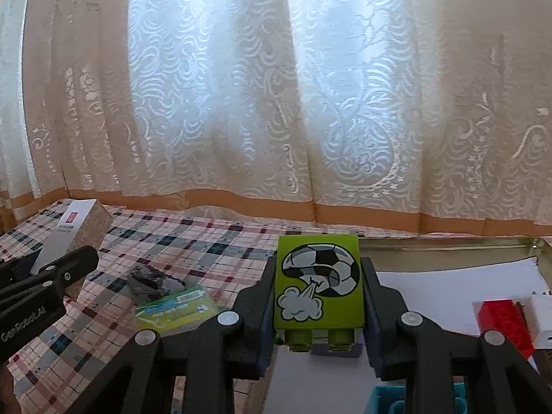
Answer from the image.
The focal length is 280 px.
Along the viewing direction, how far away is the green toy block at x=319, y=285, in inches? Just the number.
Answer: 3.7
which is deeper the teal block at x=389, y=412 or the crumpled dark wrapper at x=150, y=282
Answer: crumpled dark wrapper
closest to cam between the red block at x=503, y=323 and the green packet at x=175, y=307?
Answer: red block
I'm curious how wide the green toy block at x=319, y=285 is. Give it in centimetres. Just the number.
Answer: 3.1
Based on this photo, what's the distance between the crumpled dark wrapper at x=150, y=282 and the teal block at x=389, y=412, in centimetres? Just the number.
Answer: 22.3
